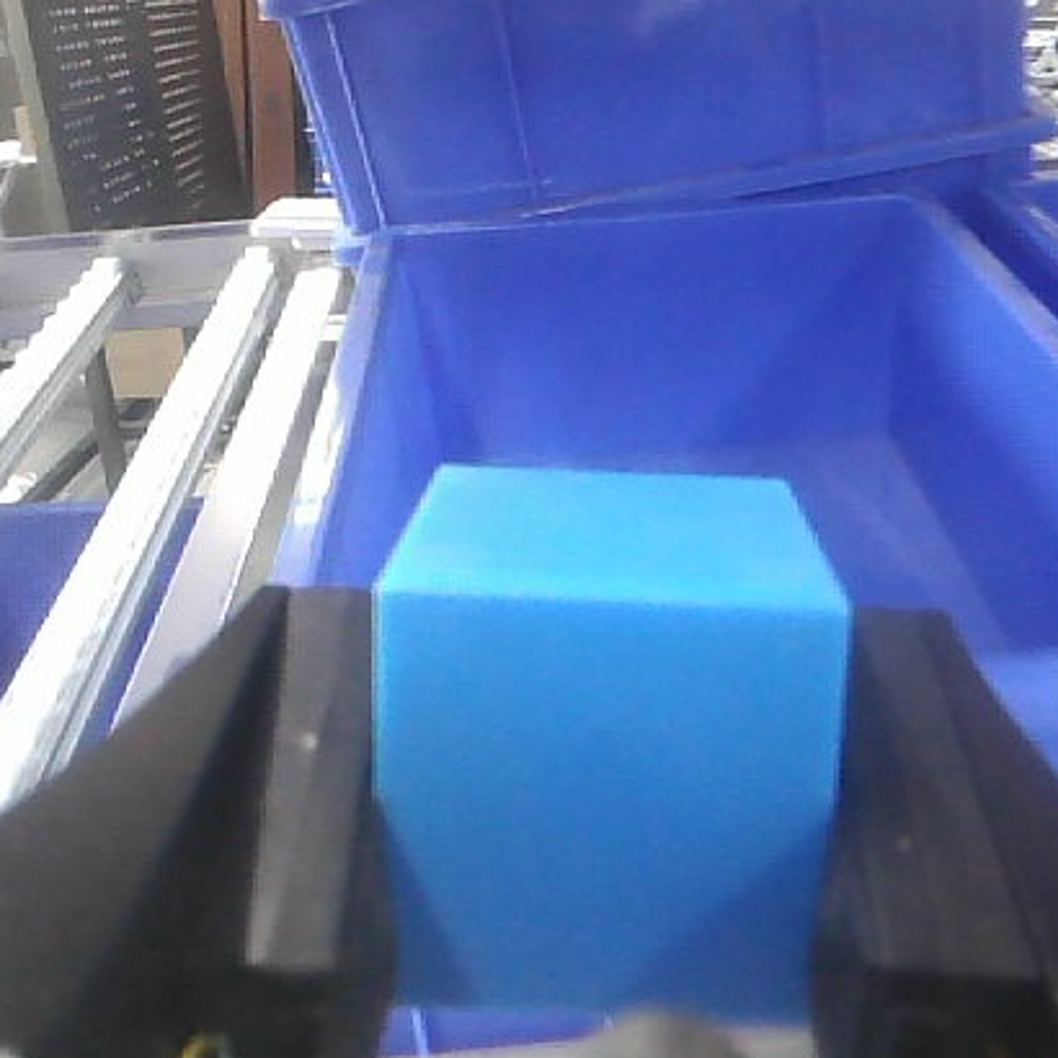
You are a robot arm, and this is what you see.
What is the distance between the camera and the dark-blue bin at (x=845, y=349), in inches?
It's roughly 31.7 inches from the lens.

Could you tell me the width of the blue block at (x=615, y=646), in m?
About 0.035 metres across.

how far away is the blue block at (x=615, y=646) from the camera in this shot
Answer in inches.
Estimated at 3.7 inches.

